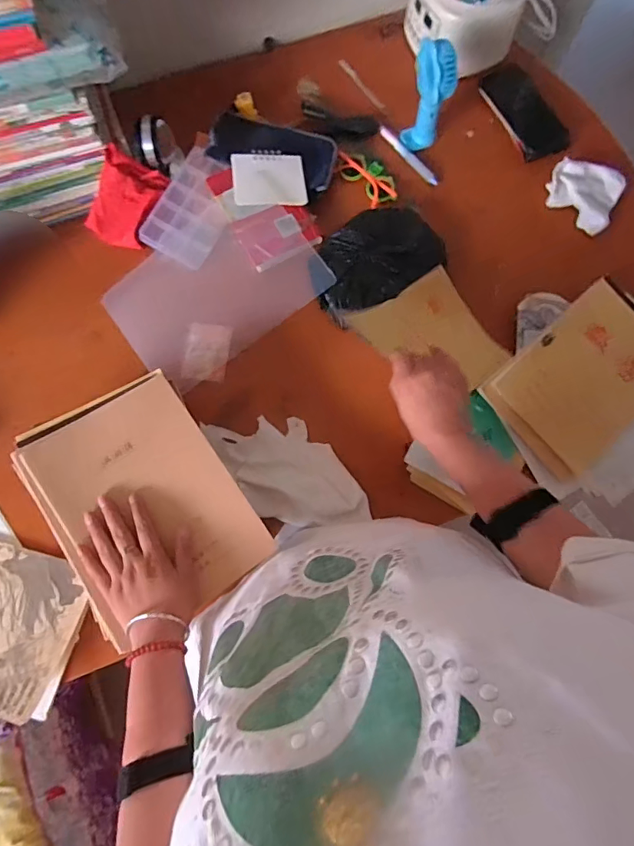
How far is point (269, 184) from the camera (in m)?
0.702
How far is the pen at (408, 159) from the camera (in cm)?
76.9
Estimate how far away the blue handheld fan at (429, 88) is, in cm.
70.4
